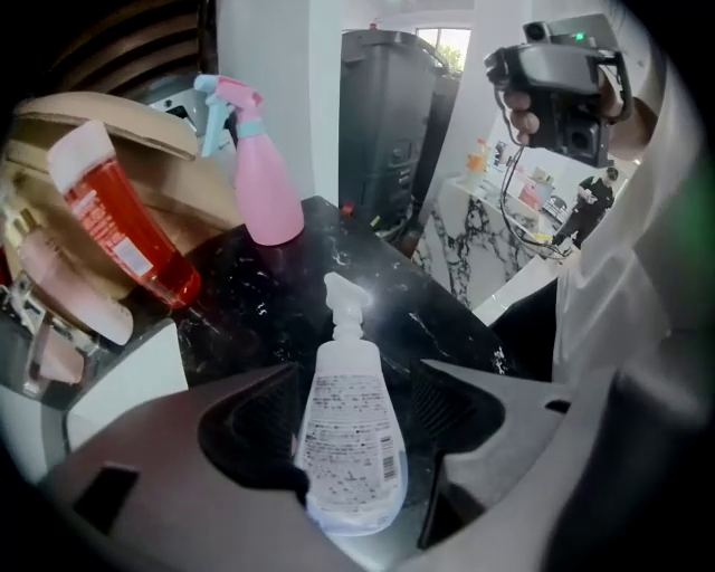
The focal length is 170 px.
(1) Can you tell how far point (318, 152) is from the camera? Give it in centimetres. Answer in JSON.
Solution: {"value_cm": 43.4}
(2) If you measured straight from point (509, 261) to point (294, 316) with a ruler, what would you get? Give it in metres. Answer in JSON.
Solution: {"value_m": 0.774}
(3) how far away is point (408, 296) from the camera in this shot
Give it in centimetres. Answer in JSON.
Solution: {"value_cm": 18.5}
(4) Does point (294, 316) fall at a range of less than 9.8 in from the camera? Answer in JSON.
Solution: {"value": true}
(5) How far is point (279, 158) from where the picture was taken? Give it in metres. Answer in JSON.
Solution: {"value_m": 0.170}
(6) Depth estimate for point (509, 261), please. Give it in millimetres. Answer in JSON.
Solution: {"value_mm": 527}
